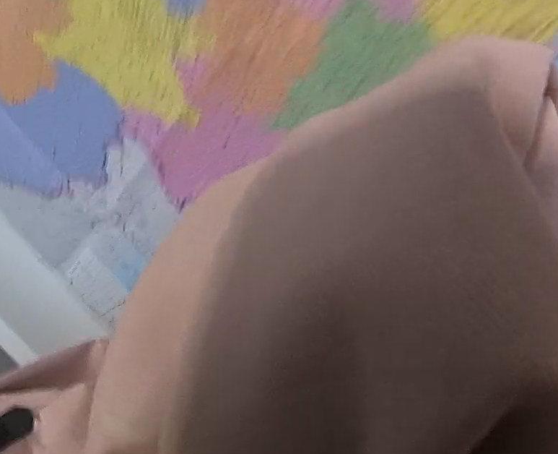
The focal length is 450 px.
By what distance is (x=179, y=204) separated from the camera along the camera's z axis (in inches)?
12.45

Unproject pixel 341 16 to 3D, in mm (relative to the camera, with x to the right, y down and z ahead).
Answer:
(31, -91, 177)

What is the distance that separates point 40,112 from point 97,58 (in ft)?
0.339

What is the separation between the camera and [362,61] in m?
0.187

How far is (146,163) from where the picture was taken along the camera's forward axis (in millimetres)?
303

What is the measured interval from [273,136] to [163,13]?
89 mm

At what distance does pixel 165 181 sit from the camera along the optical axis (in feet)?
1.002

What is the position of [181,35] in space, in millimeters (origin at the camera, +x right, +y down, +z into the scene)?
(-47, -103, 217)

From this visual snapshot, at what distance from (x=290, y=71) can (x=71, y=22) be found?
5.79 inches

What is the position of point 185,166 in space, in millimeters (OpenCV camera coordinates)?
(-61, -41, 287)

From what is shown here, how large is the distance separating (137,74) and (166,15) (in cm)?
5.0

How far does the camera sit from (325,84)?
0.203 m

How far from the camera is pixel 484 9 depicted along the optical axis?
0.145 m

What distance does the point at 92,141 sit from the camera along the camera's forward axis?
313 millimetres

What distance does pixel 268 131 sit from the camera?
0.784 feet

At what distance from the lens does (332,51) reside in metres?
0.190

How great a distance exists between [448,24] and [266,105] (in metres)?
0.105
